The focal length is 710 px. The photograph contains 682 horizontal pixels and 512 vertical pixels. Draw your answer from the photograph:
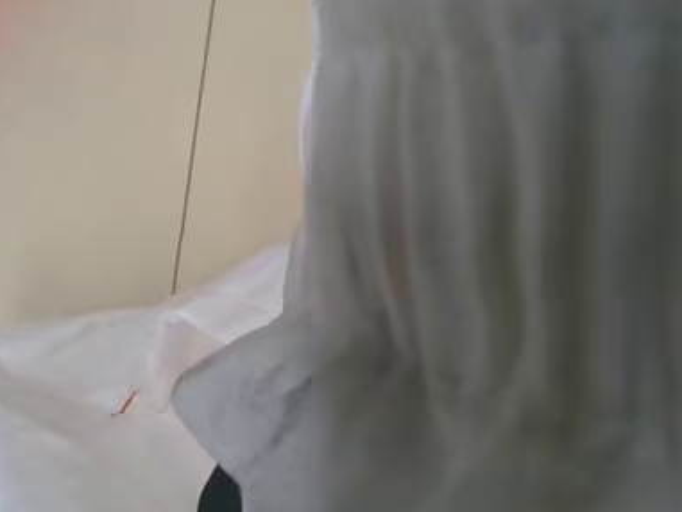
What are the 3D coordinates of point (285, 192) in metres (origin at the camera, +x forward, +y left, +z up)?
(0.279, 0.022, 0.025)

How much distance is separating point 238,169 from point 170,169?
1.68 inches

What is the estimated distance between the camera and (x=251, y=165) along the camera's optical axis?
292mm

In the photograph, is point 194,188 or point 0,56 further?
point 0,56

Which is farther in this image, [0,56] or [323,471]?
[0,56]

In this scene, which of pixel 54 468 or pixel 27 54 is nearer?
pixel 54 468

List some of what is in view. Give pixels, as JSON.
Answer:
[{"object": "waistband", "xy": [545, 199]}]

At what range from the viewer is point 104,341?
0.225 metres

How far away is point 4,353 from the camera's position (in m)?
0.229

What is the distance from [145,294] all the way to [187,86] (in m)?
0.100

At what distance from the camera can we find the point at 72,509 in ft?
0.604

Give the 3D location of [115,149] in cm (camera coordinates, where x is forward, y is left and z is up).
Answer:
(34.6, 11.2, 5.3)

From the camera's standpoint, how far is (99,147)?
1.161ft

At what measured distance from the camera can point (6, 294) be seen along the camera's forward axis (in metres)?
0.361

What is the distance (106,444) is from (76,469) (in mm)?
12

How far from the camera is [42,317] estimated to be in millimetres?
342

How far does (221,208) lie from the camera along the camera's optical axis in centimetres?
29.5

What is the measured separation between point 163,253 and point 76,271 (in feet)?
0.195
